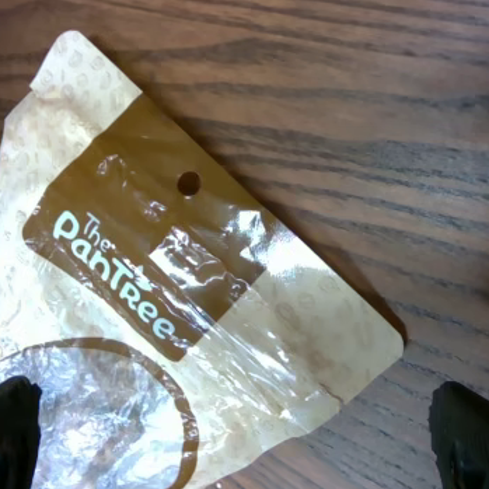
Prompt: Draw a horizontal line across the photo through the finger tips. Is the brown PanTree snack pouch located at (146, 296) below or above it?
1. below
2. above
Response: 2.

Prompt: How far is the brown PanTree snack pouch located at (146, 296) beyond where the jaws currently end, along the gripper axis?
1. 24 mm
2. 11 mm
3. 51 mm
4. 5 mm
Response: 3.

